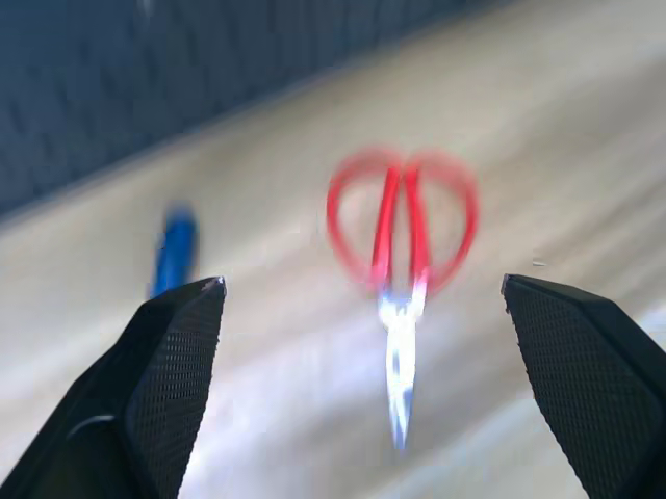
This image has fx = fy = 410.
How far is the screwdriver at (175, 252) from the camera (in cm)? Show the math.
Actual span ≈ 2.4 cm
Endpoints: (158, 249), (196, 256)
Apparent span = √((196 − 158)² + (256 − 249)²) = 39 px
Distance = focal length × actual span / apparent span = 410 × 2.4 / 39 = 25.2 cm
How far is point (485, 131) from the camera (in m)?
0.277
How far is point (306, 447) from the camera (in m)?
0.204
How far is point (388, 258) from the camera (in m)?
0.242
